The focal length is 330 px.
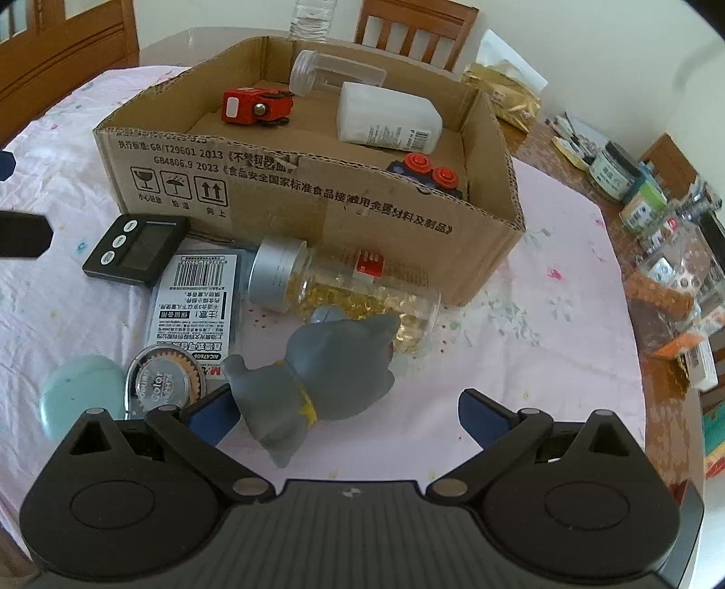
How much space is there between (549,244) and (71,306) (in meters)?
0.388

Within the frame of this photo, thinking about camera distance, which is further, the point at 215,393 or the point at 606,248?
the point at 606,248

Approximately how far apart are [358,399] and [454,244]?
0.090 metres

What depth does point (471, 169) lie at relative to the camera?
0.862ft

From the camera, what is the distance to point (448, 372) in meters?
0.190

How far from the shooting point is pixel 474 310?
0.708 ft

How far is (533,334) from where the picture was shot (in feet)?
0.711

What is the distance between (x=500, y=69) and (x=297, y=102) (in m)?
0.335

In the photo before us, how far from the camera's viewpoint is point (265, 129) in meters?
0.247

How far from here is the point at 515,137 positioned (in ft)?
1.315

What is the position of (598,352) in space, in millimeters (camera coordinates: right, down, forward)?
(205, 34, 224)

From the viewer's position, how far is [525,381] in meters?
0.197

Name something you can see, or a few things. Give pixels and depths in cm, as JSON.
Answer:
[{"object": "cardboard box", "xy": [317, 199], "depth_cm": 15.7}, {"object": "barcoded pack", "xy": [195, 304], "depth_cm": 16.9}, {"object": "black timer", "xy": [136, 249], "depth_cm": 17.1}, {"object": "mint case", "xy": [79, 396], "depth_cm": 12.0}, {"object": "red toy car", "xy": [256, 105], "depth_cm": 22.4}, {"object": "round tin", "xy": [165, 382], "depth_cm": 13.5}]

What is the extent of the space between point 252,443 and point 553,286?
25.4cm

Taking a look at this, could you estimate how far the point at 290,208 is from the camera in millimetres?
166

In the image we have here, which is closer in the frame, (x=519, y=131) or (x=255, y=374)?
(x=255, y=374)

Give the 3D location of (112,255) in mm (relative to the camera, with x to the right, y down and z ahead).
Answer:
(-147, -34, 168)

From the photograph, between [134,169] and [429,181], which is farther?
[429,181]
